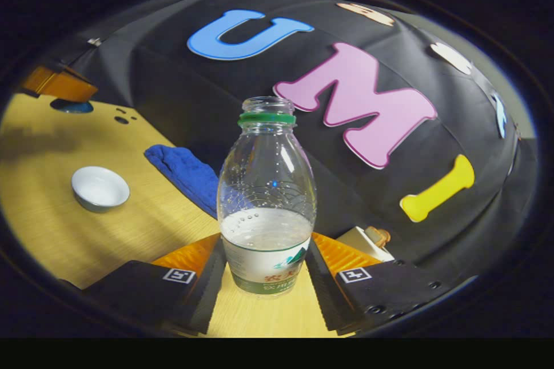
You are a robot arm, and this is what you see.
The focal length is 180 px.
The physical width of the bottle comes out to 2.4 inches.
